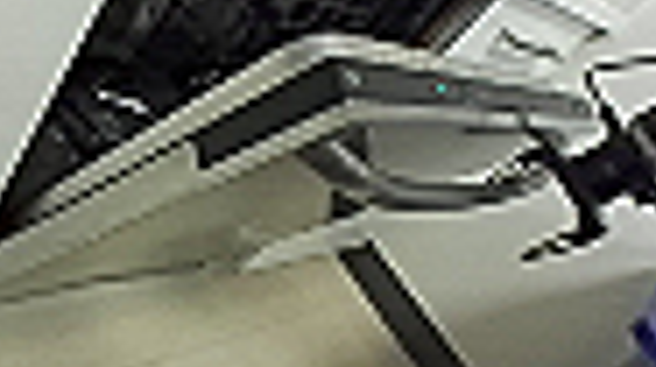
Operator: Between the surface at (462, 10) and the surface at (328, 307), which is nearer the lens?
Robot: The surface at (462, 10)
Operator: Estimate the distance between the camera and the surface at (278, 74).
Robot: About 50.3 centimetres
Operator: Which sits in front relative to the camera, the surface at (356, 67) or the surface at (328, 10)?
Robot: The surface at (356, 67)
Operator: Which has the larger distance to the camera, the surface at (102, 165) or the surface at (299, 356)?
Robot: The surface at (299, 356)
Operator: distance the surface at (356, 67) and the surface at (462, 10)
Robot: About 51.8 centimetres
